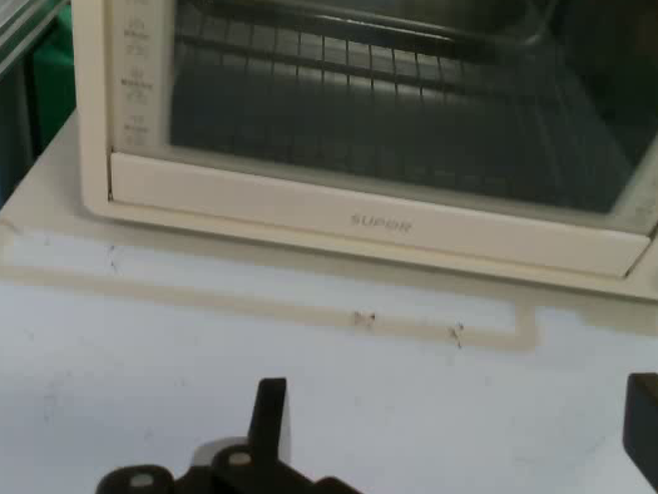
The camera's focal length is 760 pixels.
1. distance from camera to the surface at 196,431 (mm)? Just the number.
433
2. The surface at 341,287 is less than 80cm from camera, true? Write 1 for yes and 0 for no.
1
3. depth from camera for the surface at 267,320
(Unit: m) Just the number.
0.509
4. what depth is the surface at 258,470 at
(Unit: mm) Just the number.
121
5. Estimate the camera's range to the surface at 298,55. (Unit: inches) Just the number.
19.5
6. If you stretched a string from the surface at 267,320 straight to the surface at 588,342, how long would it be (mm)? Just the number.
229
